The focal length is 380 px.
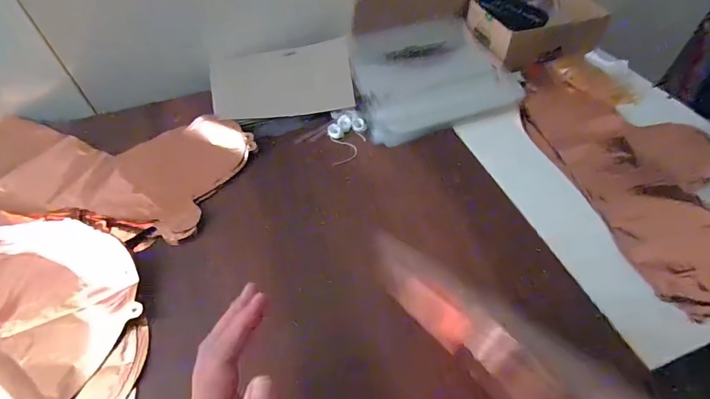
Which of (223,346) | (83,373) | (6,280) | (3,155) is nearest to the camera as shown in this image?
(223,346)

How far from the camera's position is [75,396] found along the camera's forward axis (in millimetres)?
331

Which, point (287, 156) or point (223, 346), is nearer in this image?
point (223, 346)

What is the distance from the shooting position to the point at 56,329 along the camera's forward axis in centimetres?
35.7

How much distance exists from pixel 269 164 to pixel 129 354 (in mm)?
264

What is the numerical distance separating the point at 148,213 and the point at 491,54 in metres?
0.538

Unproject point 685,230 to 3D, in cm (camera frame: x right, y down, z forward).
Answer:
(43.0, 4.1, 49.5)

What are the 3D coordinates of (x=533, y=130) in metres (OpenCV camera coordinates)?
(0.250, -0.096, 0.530)

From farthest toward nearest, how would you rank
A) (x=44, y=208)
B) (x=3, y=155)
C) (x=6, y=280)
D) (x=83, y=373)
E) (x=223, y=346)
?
(x=3, y=155) > (x=44, y=208) > (x=6, y=280) > (x=83, y=373) > (x=223, y=346)

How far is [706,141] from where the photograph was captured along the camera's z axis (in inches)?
19.30

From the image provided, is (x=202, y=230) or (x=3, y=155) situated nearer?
(x=202, y=230)

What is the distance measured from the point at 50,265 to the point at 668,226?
74.7 cm

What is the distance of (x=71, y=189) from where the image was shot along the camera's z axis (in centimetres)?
48.0

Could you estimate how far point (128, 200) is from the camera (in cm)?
46.0

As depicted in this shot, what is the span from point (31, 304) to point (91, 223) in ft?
0.309

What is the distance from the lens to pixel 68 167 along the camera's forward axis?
0.502 m

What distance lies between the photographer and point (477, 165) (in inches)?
19.42

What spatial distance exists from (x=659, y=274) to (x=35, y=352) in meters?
0.721

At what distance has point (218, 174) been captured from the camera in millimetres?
487

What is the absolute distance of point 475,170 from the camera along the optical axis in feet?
1.599

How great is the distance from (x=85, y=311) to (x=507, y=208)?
45.8cm

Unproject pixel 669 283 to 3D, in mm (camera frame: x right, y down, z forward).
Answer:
(414, 111, 500)

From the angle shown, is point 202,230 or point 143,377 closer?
point 143,377
